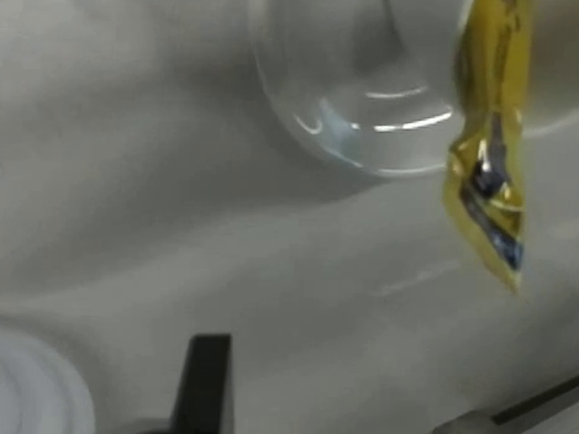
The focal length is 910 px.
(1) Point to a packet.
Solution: column 496, row 96
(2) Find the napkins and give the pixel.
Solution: I don't see any napkins in this image.
